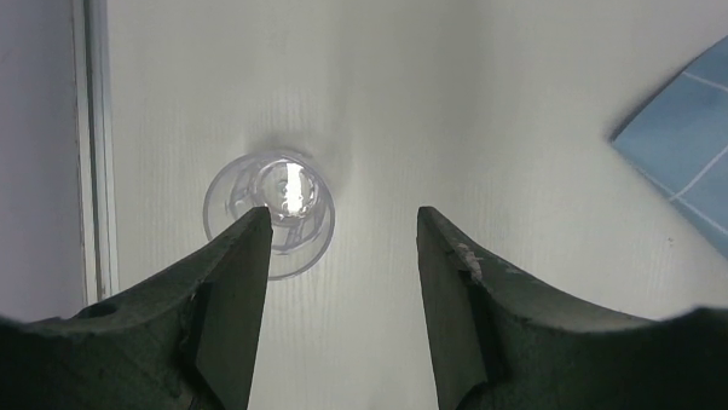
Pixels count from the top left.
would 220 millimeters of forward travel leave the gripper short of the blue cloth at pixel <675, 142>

Nope

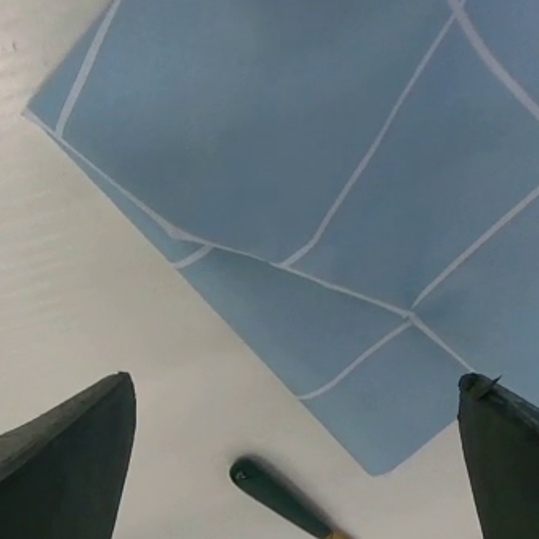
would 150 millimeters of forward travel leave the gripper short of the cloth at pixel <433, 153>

Nope

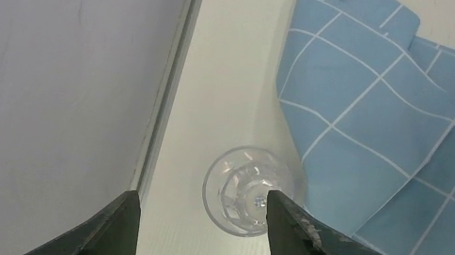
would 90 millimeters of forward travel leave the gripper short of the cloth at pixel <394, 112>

Yep

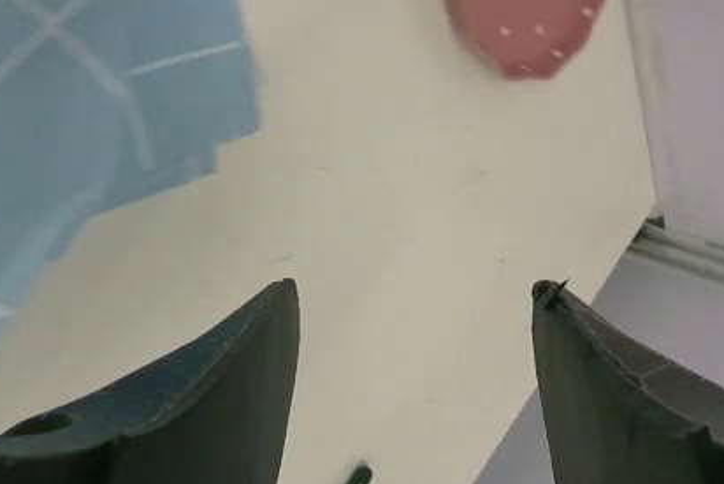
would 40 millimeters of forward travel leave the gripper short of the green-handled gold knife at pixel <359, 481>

Yep

